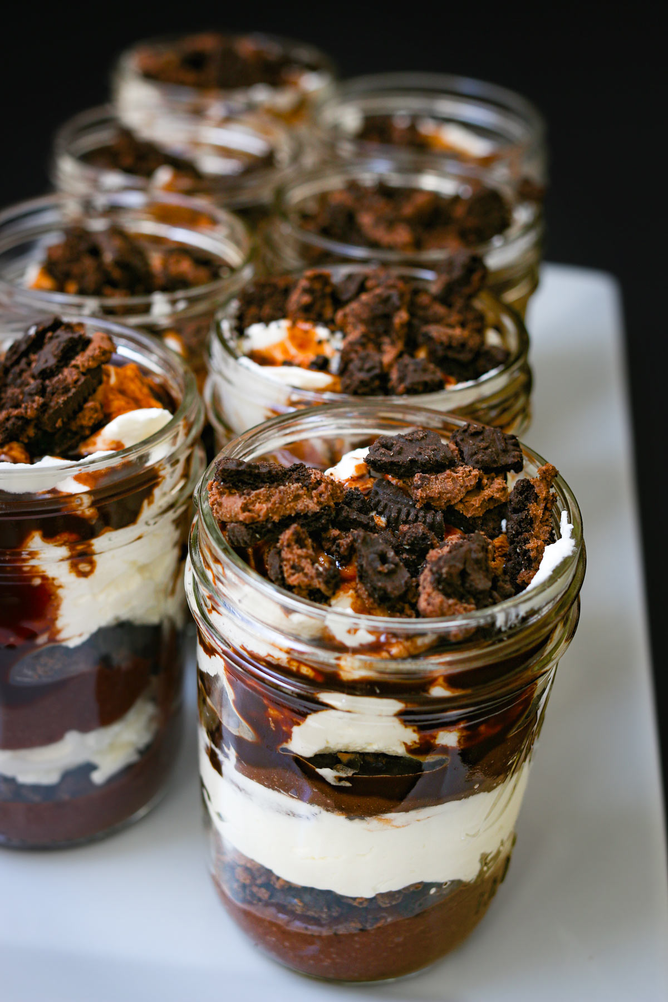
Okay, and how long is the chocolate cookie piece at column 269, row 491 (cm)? 2.6 centimeters
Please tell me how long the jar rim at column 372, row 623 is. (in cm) 7.3 centimeters
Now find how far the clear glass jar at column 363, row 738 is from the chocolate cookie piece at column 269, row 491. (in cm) 5.0 centimeters
